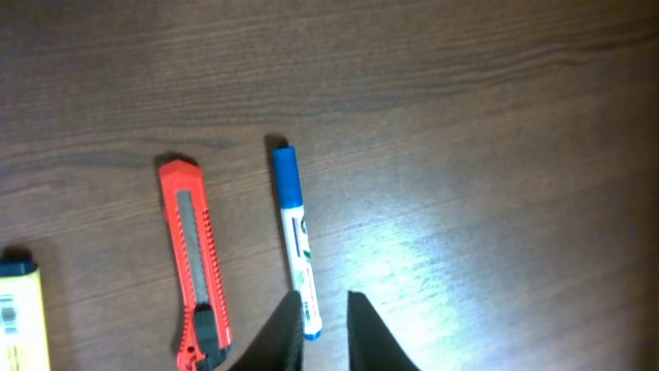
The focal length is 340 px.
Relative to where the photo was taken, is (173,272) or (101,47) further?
(173,272)

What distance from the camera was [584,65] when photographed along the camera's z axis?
26.0 cm

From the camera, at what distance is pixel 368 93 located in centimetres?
22.4

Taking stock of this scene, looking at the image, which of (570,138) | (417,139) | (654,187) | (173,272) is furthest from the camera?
(654,187)

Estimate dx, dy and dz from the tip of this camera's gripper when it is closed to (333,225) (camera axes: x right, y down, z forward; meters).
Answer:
(0.005, -0.006, 0.143)

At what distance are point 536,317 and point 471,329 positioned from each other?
69 mm

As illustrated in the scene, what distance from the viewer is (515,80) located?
0.815 ft

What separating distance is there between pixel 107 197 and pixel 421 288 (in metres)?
0.231

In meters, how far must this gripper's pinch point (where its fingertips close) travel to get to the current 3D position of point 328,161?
0.142

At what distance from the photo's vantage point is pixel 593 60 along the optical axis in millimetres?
261

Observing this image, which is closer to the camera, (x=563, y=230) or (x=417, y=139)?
(x=417, y=139)

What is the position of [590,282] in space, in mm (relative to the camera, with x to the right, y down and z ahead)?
(247, 92, 309)

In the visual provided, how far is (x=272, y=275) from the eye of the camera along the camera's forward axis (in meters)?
0.234

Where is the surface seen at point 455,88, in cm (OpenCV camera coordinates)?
(9.2, -6.9, 23.8)

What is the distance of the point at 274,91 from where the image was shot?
0.691ft

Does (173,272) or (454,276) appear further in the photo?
(454,276)

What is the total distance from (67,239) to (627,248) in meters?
0.454

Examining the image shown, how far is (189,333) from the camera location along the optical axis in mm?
220

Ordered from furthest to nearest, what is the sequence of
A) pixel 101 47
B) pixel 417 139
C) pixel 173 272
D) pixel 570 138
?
pixel 570 138
pixel 417 139
pixel 173 272
pixel 101 47

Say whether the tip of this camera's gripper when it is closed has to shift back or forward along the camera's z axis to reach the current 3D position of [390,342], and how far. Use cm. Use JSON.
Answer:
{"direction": "back", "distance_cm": 3.0}

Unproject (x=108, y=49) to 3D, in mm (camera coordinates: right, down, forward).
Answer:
(-122, -75, 186)

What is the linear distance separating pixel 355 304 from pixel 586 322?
353 millimetres

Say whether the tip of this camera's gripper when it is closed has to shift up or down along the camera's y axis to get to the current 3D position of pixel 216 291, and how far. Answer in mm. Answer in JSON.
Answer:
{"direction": "down", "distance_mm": 35}

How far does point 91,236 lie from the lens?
0.202 metres

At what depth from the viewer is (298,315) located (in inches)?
3.14

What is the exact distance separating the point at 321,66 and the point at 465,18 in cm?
10.8

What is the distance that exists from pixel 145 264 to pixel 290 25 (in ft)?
0.580
